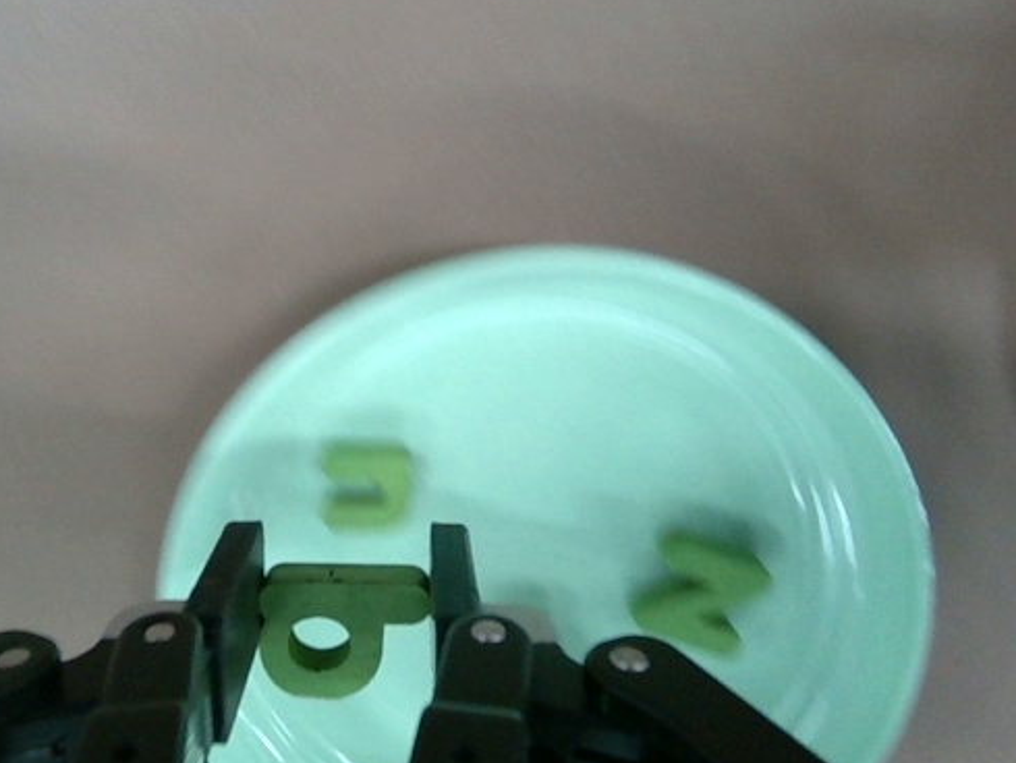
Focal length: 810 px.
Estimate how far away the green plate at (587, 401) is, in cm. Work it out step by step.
Real size ≈ 17.6 cm
Opposite edges: (247, 383), (931, 565)
Size in the image = sqrt((931 - 247)^2 + (565 - 383)^2) = 708 px
Depth = focal length * real size / size in the image = 810 * 17.6 / 708 = 20.1 cm
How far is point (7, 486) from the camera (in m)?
0.226
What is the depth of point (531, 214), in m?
0.212
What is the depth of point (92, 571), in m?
0.231
